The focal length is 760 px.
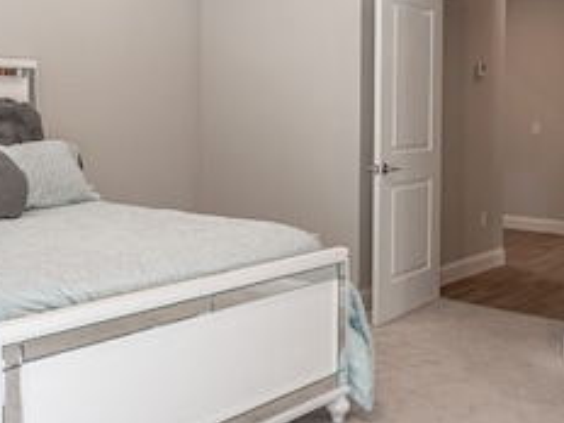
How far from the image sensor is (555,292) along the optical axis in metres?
5.56

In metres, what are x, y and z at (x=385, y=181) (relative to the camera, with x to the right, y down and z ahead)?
(0.56, -0.19, 4.53)

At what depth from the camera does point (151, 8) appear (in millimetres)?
4843

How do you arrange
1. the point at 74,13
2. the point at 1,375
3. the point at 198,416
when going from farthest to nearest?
the point at 74,13 > the point at 198,416 > the point at 1,375

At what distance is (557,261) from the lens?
666 cm

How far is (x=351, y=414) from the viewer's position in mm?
3199

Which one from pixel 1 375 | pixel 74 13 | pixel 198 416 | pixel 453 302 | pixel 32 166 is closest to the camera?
pixel 1 375

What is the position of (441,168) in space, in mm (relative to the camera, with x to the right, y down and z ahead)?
(1020, -305, 5365)

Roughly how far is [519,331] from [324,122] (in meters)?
1.57

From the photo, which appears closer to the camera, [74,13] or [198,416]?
[198,416]

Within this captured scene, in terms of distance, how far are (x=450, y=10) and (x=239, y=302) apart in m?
3.78

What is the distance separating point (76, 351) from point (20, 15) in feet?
8.90

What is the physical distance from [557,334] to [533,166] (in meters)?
3.96

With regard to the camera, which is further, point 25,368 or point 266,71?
point 266,71

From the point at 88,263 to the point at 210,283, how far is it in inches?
15.4

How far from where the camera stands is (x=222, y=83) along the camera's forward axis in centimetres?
516

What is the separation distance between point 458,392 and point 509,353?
0.71m

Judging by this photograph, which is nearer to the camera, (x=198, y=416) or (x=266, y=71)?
(x=198, y=416)

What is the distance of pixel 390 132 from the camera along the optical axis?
4.53 m

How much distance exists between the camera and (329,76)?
15.3ft

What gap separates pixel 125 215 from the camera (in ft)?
11.0

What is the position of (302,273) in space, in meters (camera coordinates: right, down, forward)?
(0.06, 0.22, 2.85)

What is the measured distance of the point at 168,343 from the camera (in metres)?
2.29
